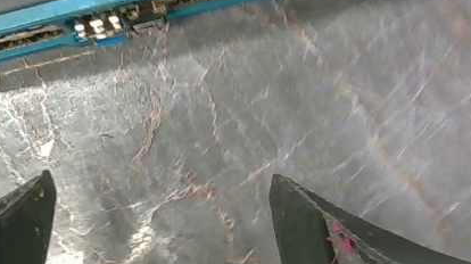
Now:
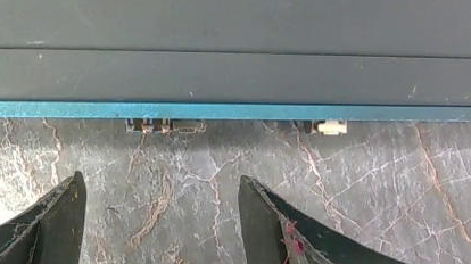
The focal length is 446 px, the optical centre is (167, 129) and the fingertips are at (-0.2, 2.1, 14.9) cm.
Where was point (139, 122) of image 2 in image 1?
[90, 23]
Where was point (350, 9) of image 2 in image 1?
out of view
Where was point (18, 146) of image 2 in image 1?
[7, 93]
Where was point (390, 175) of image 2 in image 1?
[406, 32]
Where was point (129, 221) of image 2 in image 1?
[125, 144]
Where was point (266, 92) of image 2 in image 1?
out of view
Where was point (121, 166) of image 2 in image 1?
[106, 91]
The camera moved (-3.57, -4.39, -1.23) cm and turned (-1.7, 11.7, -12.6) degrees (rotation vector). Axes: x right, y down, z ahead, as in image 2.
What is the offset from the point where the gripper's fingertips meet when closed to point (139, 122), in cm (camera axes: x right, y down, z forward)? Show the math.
Match in image 1: (90, 23)
Lens distortion: small
Without the rotation = (90, 23) rotated by (1.7, -11.7, 12.6) degrees = (20, -23)
Shift in y = -23 - 122 = -145 px
Pixels from centre = -23 - 129 = -152 px
Depth = (focal length * move down - pixels from centre * move ahead) / shift = (446 * (-4.39) - (-152) * (-1.23)) / (-145) = (-1957.94 - 186.96) / (-145) = -2144.9 / (-145) = 14.8 cm
Right of the camera = (x - centre x) * depth / focal length = (139 - 167) * 14.8 / 446 = -0.9 cm
Down from the camera = (y - centre y) * depth / focal length = (122 - 129) * 14.8 / 446 = -0.2 cm
Offset = (right, down, depth) - fingertips = (-0.9, -0.2, 14.8) - (-0.2, 2.1, 14.9) = (-0.7, -2.3, -0.1) cm
Between the fingers? no
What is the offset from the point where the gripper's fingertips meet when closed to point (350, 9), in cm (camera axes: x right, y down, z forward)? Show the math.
Match in image 1: out of view, so can't triangulate
Depth by eye ≈ 14.2 cm
Right of the camera = (x - centre x) * depth / focal length = (350 - 167) * 14.2 / 446 = 5.8 cm
Down from the camera = (y - centre y) * depth / focal length = (9 - 129) * 14.2 / 446 = -3.8 cm
Offset = (right, down, depth) - fingertips = (5.8, -3.8, 14.2) - (-0.2, 2.1, 14.9) = (6.0, -5.9, -0.7) cm
Between the fingers? no
